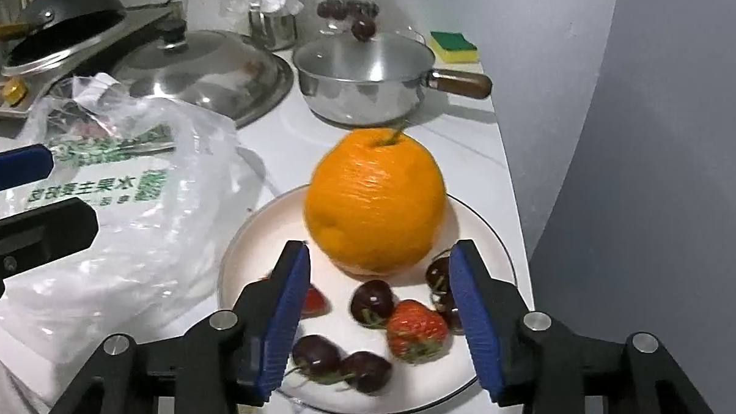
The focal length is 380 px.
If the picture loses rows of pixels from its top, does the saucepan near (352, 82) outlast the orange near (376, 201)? No.
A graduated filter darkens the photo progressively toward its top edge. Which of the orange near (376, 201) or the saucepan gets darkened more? The saucepan.
